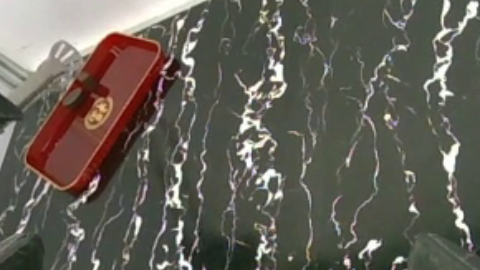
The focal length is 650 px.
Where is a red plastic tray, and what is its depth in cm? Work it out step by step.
Position in the image: (76, 139)
Edge pixels: (48, 181), (146, 39)
Size in the image = √((146 − 48)² + (181 − 39)²) = 173 px
True size ≈ 24.4 cm
Distance = focal length × true size ÷ size in the image = 650 × 24.4 ÷ 173 = 91.7 cm
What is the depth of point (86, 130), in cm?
92.5
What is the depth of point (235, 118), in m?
0.746
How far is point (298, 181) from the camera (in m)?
0.645
